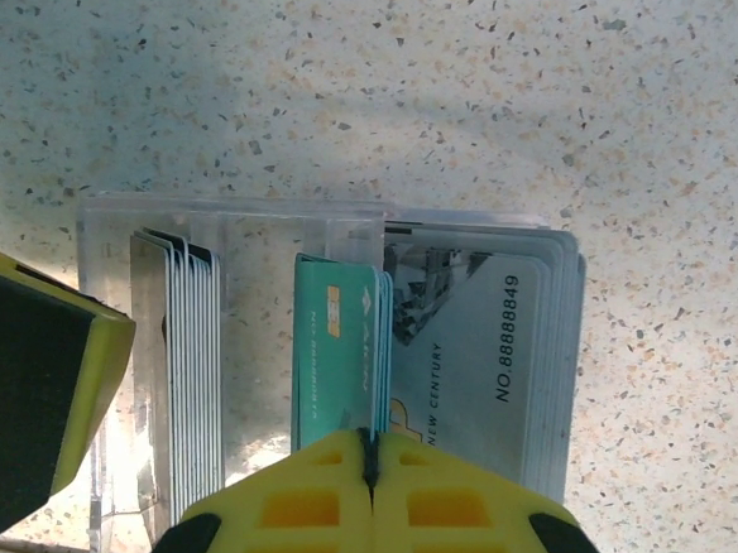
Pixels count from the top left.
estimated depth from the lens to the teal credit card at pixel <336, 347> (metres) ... 0.105
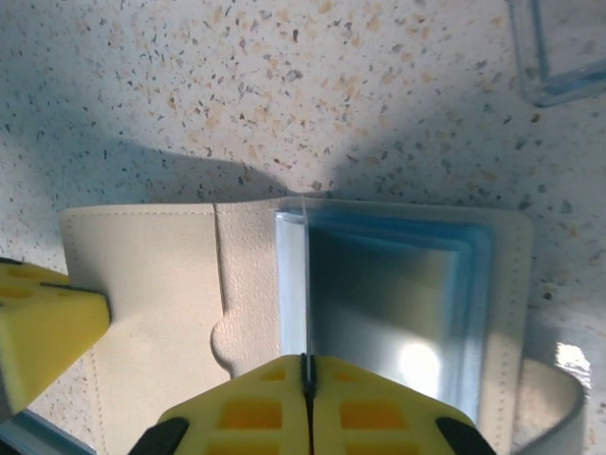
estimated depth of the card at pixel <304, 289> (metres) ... 0.124
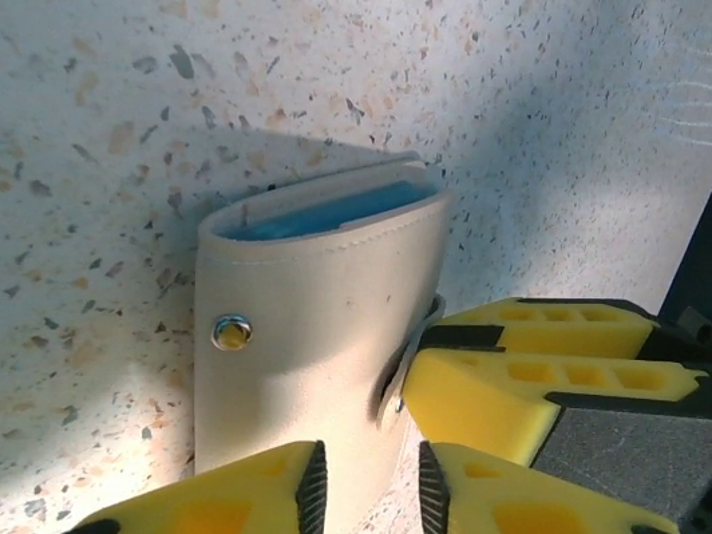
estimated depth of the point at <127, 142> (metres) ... 0.079
